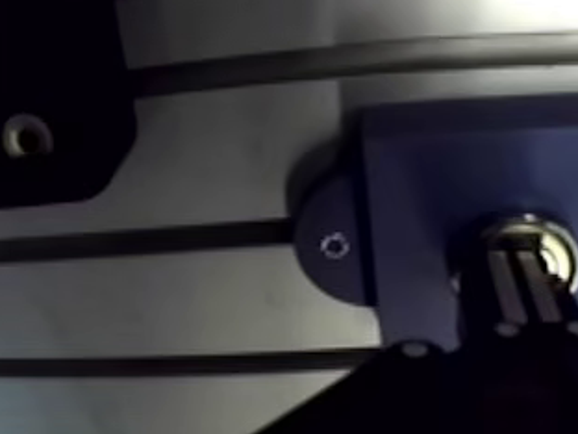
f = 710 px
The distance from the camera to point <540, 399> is 104mm.
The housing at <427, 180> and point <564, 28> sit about 56mm from each other.
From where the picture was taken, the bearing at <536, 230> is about 169mm away.
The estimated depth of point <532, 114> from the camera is 170mm.
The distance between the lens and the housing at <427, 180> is 172mm.
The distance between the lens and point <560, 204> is 171mm.
